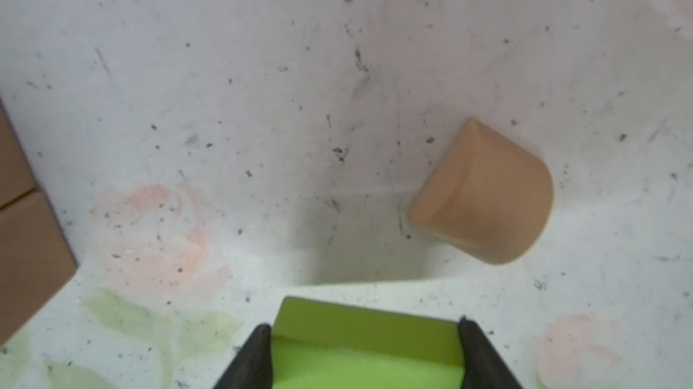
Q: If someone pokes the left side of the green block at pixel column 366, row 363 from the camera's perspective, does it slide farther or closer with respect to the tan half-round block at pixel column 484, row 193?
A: Closer.
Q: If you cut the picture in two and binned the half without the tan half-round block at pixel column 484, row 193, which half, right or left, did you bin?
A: Left.
